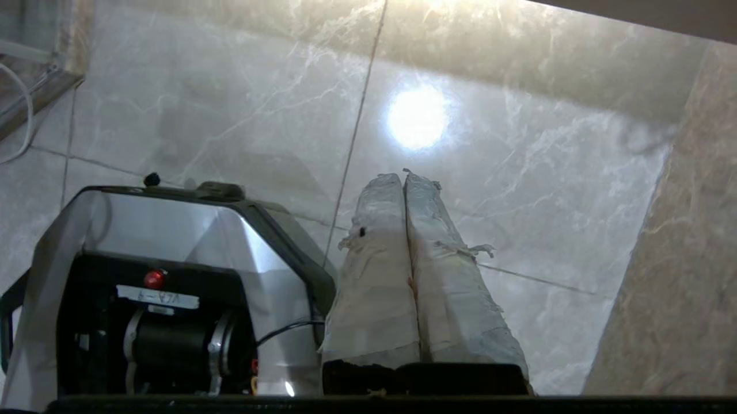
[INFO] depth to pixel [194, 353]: 0.535m
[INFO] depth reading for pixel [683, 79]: 0.603m
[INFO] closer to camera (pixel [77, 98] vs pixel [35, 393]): pixel [35, 393]
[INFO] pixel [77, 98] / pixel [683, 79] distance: 1.070m
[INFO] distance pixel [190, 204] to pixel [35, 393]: 0.392m
